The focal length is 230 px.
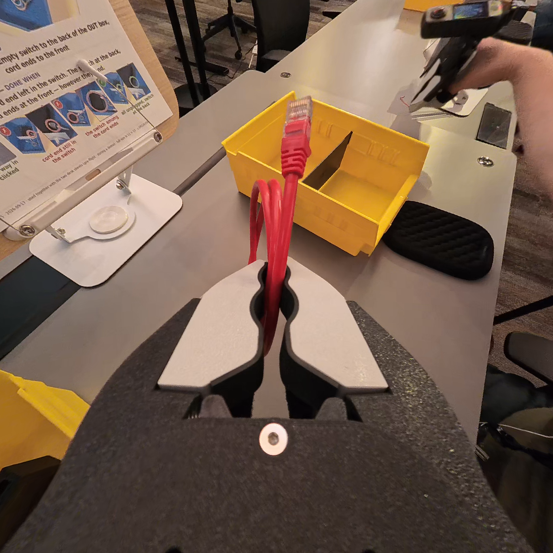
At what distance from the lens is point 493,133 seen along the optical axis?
0.637 metres

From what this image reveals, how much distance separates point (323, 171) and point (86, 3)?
13.90 inches

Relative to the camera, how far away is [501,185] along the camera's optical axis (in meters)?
0.500

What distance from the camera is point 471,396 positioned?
12.14 inches

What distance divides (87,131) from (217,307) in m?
0.321

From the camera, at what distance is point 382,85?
2.451ft

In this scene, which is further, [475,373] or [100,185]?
[475,373]

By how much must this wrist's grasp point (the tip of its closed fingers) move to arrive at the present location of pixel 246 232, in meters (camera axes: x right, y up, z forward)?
(-0.053, 0.071, 0.279)

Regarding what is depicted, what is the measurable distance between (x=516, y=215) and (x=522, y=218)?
3.8cm

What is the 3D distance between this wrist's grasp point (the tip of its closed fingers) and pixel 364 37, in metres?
1.262

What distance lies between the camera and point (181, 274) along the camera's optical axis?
379 millimetres

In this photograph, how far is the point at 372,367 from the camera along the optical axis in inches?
2.72

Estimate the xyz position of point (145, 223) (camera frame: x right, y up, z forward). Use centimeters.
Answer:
(-23.7, 9.7, 42.1)

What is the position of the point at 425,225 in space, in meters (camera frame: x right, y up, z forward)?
(0.268, 0.092, 0.418)

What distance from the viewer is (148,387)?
0.062 meters

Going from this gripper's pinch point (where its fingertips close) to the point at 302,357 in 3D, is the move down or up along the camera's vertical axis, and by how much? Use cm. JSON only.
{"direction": "down", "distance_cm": 3.3}

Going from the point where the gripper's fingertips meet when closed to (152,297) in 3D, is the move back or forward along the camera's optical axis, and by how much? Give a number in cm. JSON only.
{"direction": "forward", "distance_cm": 21.6}

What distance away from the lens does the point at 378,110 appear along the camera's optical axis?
2.046 feet

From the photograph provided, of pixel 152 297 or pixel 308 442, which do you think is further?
pixel 152 297

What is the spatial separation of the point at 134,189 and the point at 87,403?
374 millimetres

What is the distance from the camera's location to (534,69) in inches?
14.88

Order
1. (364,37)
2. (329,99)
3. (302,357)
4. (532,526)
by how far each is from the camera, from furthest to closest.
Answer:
1. (364,37)
2. (329,99)
3. (532,526)
4. (302,357)

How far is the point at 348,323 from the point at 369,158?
473mm

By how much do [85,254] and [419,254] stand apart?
56.0cm

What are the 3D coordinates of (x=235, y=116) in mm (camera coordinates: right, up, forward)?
(-105, 410, 594)

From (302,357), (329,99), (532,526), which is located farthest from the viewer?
(329,99)

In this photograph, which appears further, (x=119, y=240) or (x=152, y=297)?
(x=119, y=240)
